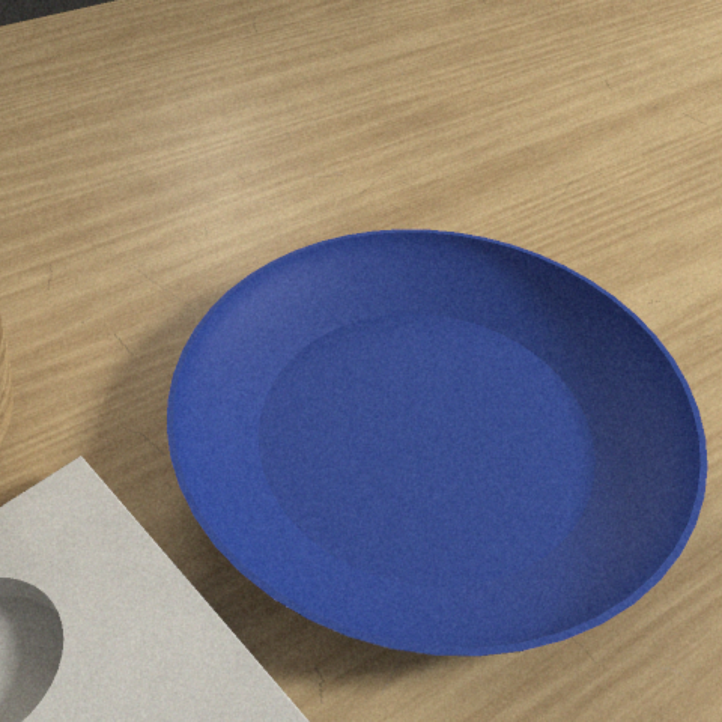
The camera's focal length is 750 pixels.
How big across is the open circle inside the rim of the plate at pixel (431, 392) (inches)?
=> approx. 7 inches
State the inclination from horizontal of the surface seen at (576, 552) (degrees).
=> approx. 26°
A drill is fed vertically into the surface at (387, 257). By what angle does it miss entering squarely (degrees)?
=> approx. 42°
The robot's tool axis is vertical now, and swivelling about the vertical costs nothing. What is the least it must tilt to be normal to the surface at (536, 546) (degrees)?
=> approx. 0°
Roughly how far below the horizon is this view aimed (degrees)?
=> approx. 48°
